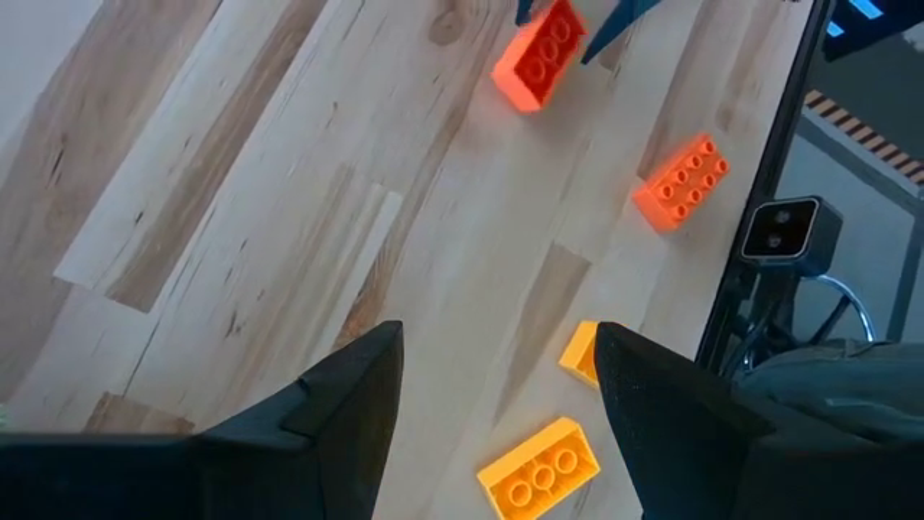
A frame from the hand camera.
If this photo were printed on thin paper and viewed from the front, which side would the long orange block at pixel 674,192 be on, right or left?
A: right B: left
A
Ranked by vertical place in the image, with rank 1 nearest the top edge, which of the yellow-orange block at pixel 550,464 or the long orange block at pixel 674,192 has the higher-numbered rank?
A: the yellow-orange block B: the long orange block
A
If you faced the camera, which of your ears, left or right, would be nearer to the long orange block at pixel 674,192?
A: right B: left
B
